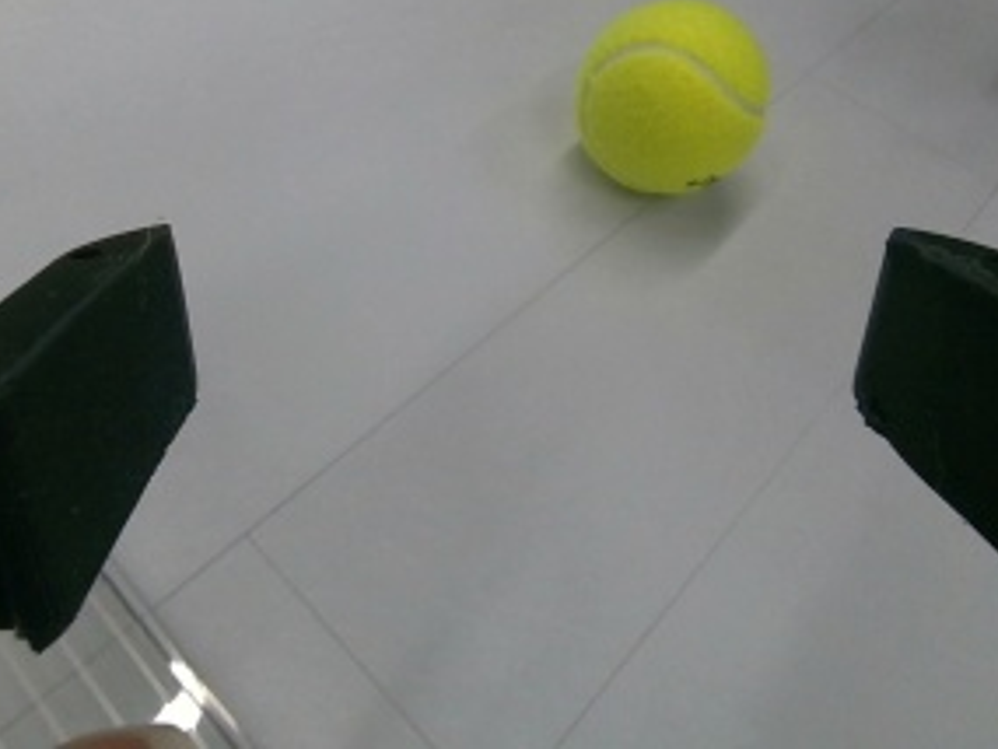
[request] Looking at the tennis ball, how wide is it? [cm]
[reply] The breadth of the tennis ball is about 6.2 cm.
